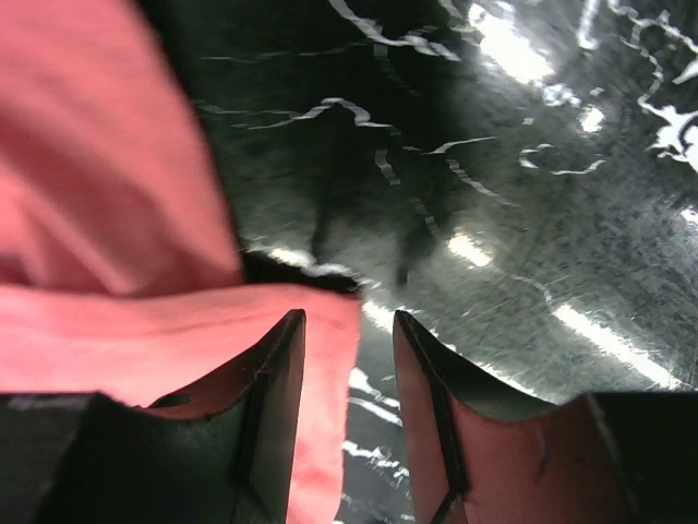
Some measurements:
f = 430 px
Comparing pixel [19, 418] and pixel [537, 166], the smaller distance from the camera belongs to pixel [19, 418].
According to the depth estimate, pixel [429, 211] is 13.6 centimetres from the camera.
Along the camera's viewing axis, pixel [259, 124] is 12.5 centimetres out.
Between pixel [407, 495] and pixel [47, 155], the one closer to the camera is pixel [47, 155].
